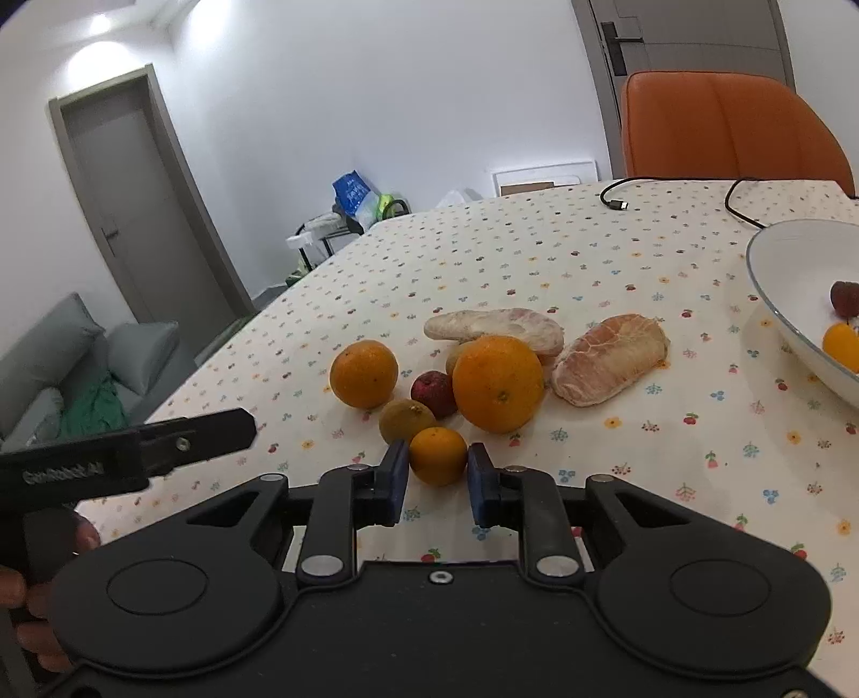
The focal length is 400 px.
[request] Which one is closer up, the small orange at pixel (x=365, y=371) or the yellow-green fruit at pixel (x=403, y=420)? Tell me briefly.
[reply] The nearer one is the yellow-green fruit.
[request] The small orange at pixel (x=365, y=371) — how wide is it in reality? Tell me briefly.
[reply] Roughly 3.7 centimeters.
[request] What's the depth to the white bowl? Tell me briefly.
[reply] Somewhere near 18.2 centimeters.
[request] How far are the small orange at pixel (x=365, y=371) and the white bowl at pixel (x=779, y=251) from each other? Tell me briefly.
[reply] About 27.1 centimeters apart.
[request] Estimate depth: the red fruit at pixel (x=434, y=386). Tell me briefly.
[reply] 19.9 centimeters.
